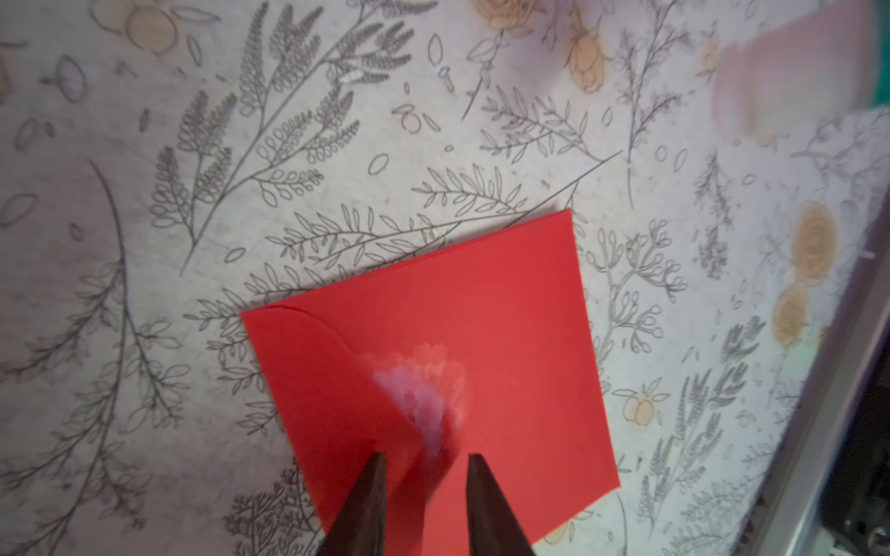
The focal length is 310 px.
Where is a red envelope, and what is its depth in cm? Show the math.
Location: (431, 362)
Endpoints: (296, 457), (594, 361)
Apparent size = √((594 - 296)² + (457 - 361)²) = 313 px
Physical size ≈ 10.6 cm
Distance from the camera = focal length × physical size / apparent size = 310 × 10.6 / 313 = 10.5 cm
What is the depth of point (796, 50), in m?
0.147
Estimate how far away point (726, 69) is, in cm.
13.4
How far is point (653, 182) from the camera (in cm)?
12.5
